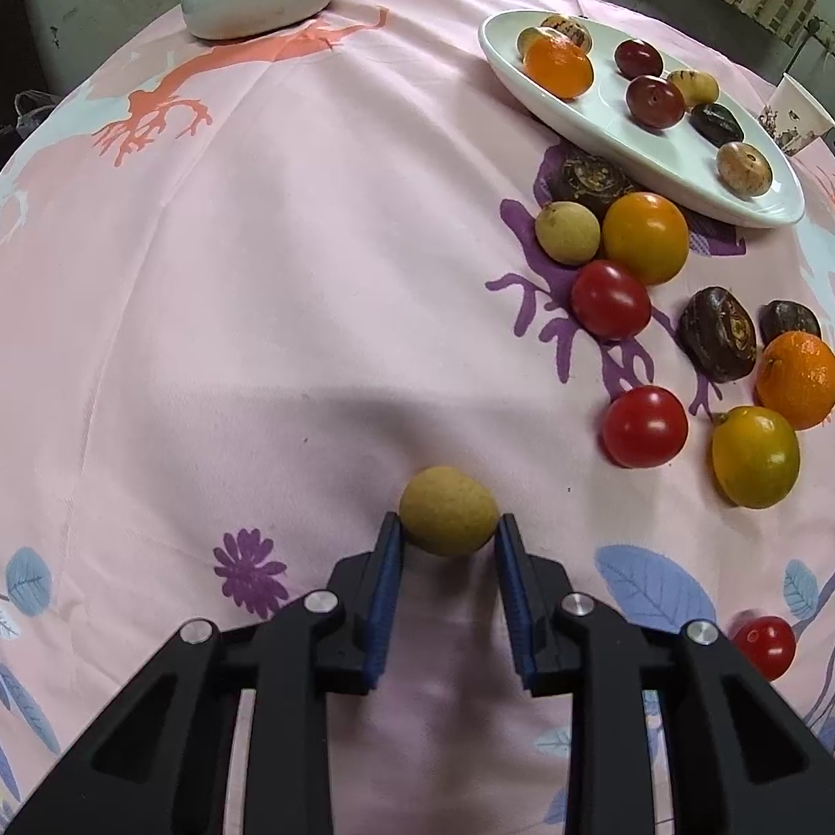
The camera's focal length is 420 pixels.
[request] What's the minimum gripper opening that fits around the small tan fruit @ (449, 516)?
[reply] The true width of the small tan fruit @ (449, 516) is 27 mm.
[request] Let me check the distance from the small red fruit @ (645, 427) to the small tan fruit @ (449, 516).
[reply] A string stretched from the small red fruit @ (645, 427) to the small tan fruit @ (449, 516) would measure 73 mm.
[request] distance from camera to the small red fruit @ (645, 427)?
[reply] The small red fruit @ (645, 427) sits 130 mm from the camera.
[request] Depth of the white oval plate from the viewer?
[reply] Looking through the camera, the white oval plate is about 207 mm away.
